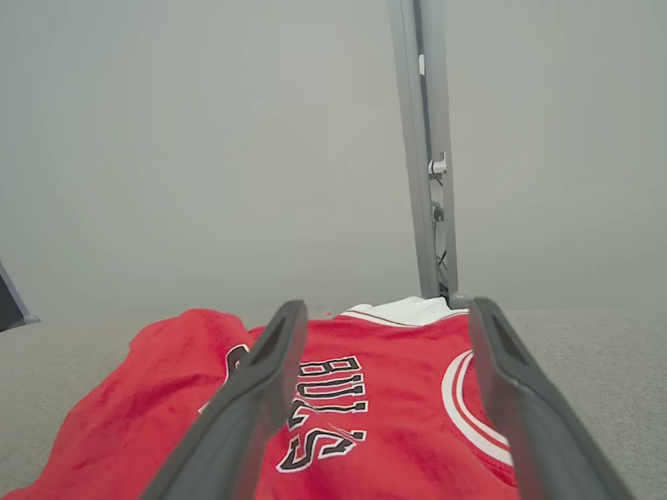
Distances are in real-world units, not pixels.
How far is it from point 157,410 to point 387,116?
525mm

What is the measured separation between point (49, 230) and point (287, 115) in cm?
60.9

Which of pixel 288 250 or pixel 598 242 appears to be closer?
pixel 598 242

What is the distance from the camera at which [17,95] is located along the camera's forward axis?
82.8 cm

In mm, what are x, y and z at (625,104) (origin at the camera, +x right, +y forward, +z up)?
(426, 547, 215)

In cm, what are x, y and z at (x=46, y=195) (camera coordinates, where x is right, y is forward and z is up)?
(-58.7, 90.0, 11.0)

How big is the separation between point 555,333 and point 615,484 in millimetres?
363

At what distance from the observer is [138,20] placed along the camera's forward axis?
2.337ft

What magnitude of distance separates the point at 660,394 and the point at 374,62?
1.874ft

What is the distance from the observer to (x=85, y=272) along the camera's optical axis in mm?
952

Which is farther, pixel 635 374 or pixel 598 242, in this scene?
pixel 598 242

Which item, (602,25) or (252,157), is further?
(252,157)

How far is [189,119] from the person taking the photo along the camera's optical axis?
75.2 cm

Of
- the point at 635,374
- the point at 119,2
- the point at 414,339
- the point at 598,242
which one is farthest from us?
the point at 119,2

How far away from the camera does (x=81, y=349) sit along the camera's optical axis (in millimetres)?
518

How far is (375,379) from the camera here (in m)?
0.33

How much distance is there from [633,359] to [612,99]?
428 millimetres

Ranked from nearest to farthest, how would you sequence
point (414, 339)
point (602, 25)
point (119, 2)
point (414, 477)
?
point (414, 477)
point (414, 339)
point (602, 25)
point (119, 2)

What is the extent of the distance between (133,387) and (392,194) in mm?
491

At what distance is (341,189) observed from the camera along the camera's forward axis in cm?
72.1

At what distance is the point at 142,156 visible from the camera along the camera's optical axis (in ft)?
2.64

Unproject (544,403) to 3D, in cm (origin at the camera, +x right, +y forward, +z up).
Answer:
(3.8, 6.7, -2.8)

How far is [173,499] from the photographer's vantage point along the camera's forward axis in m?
0.06
